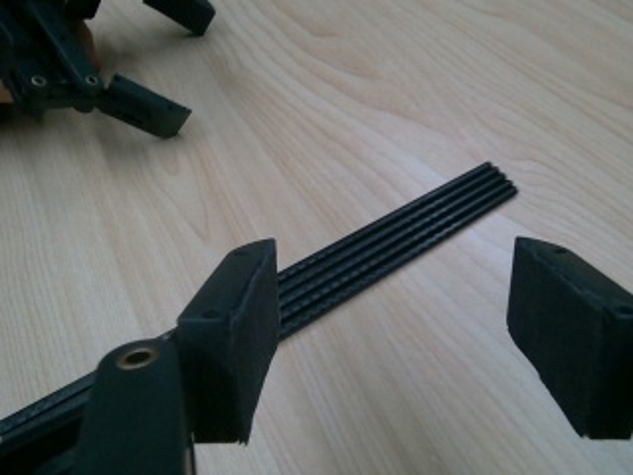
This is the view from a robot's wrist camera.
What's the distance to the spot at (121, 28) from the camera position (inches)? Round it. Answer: 12 in
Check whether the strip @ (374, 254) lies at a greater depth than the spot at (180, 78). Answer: No
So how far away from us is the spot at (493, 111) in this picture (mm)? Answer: 228 mm
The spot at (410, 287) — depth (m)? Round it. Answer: 0.18 m
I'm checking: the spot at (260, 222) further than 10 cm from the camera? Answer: Yes
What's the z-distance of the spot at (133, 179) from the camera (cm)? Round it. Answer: 24 cm
